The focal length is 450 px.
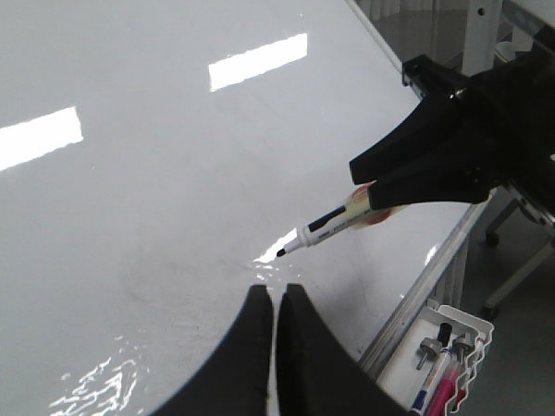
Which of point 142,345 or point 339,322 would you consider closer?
point 142,345

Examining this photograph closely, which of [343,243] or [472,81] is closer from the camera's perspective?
[472,81]

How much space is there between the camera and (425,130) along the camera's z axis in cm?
27.5

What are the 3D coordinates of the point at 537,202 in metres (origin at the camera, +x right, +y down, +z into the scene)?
(0.144, -0.003, 0.256)

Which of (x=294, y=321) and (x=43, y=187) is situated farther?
(x=43, y=187)

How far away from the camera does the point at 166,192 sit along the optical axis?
1.176 ft

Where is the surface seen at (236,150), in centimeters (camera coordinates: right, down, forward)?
(-3.8, -5.4, 42.1)

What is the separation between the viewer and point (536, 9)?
9.07 inches

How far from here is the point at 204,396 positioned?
68 mm

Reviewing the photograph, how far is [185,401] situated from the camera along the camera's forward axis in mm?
67

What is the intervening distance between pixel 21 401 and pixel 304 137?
33.9 cm

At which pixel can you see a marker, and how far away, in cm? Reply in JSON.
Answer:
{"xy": [326, 226], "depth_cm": 30.0}

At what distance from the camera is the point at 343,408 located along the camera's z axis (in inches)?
2.62

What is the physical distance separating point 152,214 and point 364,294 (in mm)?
213

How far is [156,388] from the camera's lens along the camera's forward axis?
29.5cm

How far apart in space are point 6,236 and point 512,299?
1819 mm

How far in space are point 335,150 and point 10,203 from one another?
324 millimetres

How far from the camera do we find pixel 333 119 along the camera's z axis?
20.94 inches
